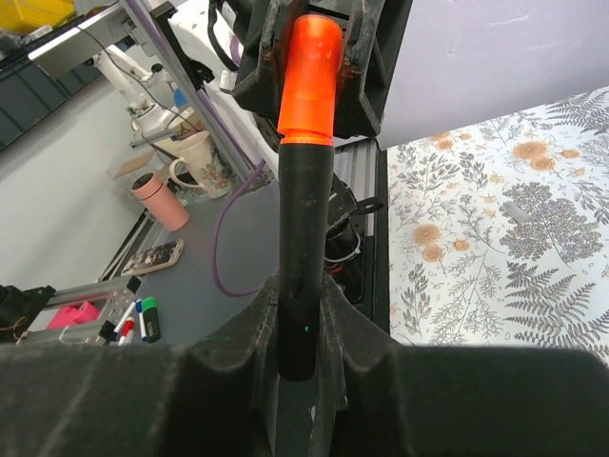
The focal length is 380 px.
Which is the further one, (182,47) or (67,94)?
(67,94)

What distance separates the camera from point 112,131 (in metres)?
2.631

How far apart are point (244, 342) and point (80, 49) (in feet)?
3.282

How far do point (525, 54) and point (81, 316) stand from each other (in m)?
0.964

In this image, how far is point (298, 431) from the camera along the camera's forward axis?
421 mm

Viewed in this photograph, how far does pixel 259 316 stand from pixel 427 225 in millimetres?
502

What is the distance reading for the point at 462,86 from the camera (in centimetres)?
67.7

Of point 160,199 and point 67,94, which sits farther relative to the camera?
point 67,94

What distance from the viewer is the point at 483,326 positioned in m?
0.417

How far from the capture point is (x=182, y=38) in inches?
16.48

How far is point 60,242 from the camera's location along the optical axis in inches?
83.94

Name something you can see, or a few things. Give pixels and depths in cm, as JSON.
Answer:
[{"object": "bright orange cap", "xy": [309, 70], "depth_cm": 10.3}, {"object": "black marker", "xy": [303, 238], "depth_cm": 10.9}]

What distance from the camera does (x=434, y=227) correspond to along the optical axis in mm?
551

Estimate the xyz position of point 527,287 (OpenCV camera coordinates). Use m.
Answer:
(0.257, 0.063, 0.427)

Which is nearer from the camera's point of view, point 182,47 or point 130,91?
point 182,47

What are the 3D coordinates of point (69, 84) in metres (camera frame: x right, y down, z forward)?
(-1.501, -0.948, 2.362)

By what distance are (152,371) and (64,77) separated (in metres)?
2.921

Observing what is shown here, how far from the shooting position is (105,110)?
2603 millimetres
